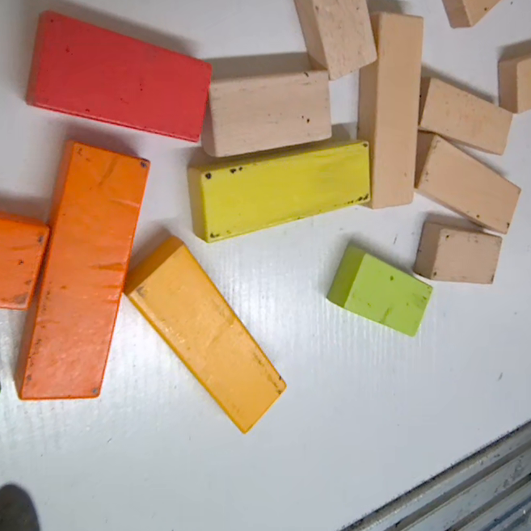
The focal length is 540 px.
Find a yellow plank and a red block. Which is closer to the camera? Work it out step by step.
Yellow plank: pixel (170, 289), depth ~ 21.5 cm
Red block: pixel (106, 77), depth ~ 18.8 cm
Depths: 18.8 < 21.5
Closer: red block
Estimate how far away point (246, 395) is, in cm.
24.5
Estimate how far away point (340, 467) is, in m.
0.309
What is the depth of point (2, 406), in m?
0.201
